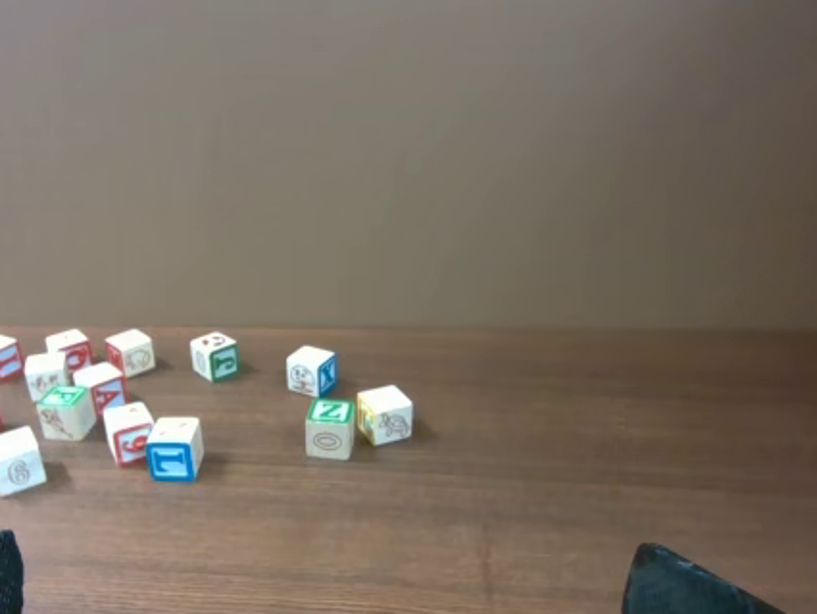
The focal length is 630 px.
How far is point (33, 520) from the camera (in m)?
0.382
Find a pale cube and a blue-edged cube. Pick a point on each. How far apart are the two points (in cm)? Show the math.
Pale cube: pixel (12, 451), depth ≈ 40.0 cm
Blue-edged cube: pixel (173, 441), depth ≈ 40.9 cm
Offset across the image ≈ 10.2 cm
Depth offset = 40.9 − 40.0 = 0.9 cm
Straight-line distance = √(offset across the image² + depth offset²) = √(10.2² + 0.9²) = 10.2 cm
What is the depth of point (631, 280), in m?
0.601
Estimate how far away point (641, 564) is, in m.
0.090
